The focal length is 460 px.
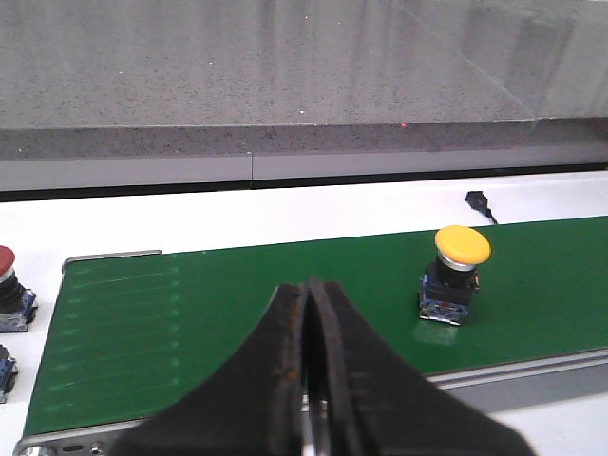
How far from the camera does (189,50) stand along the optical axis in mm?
704

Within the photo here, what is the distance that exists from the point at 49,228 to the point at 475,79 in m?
0.60

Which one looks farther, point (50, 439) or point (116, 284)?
point (116, 284)

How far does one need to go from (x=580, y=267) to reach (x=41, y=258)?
520mm

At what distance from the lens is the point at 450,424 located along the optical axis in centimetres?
6.1

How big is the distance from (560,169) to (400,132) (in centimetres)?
28.8

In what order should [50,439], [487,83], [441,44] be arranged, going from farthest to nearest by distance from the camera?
[441,44], [487,83], [50,439]

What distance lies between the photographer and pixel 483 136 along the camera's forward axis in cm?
60.8

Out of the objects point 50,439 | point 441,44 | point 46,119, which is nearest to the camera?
point 50,439

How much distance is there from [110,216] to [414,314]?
36.1cm

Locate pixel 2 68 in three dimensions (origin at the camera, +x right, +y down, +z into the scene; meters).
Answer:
(-0.389, -0.178, 0.604)

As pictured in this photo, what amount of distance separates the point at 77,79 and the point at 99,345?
399mm

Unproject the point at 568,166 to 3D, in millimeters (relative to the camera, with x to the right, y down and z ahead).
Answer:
(393, -60, 700)

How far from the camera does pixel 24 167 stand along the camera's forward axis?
1.741 feet

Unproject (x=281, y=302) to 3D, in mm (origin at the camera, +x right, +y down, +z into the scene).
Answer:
(-5, 22, 106)

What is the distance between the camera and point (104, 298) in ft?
1.19

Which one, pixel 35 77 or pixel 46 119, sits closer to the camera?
pixel 46 119

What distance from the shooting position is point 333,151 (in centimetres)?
58.7

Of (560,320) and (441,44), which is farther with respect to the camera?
(441,44)

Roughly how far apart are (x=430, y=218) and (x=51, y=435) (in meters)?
0.45

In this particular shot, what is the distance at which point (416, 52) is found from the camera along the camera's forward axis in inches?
30.40

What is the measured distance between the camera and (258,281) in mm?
386

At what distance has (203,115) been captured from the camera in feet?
1.80
